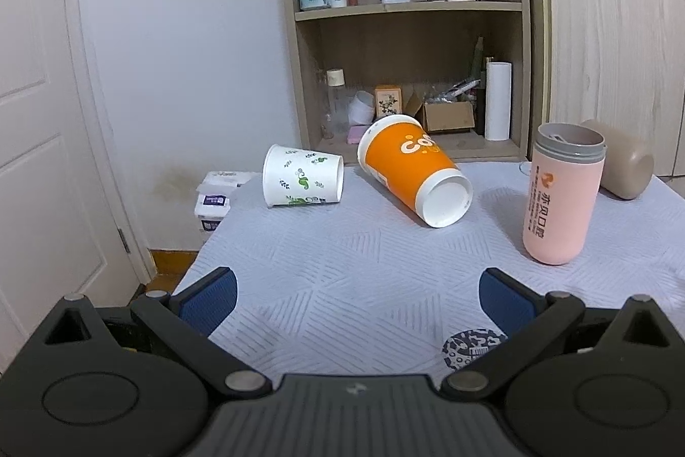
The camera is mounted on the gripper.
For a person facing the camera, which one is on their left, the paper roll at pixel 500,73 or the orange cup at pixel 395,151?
the paper roll
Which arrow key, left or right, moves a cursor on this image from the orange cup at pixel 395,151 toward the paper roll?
right
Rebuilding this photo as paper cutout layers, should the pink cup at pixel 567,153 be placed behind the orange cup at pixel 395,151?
no
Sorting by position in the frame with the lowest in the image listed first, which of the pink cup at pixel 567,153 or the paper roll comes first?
the pink cup
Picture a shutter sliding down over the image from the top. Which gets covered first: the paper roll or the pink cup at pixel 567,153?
the paper roll
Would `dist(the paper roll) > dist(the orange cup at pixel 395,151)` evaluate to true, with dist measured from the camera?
yes
